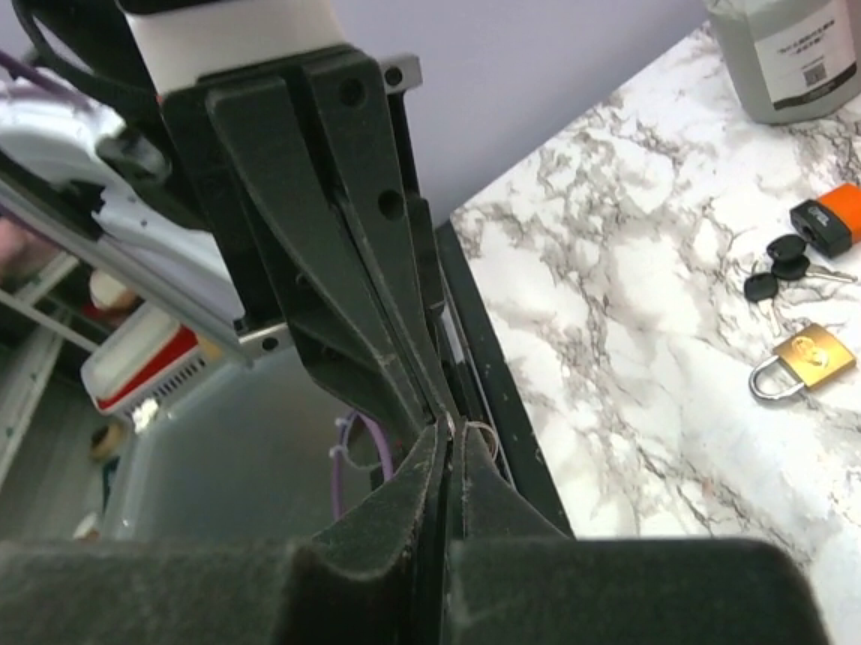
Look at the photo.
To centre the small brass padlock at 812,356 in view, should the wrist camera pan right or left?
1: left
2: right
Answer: 2: right
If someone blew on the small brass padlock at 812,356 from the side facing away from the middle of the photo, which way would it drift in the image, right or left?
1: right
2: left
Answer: 2: left
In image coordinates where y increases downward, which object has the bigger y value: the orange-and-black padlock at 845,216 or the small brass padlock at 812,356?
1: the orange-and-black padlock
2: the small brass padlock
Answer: 2: the small brass padlock
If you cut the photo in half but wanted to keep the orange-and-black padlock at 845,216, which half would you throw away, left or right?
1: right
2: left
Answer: 2: left
